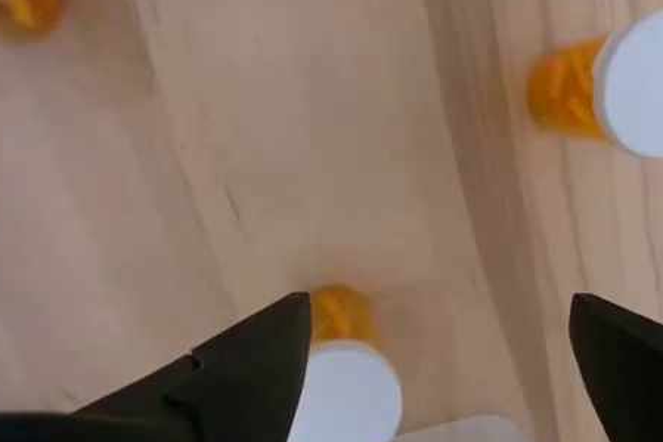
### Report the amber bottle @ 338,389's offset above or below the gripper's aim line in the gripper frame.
Down: 5.3 cm.

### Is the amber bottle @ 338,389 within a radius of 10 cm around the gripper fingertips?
Yep.

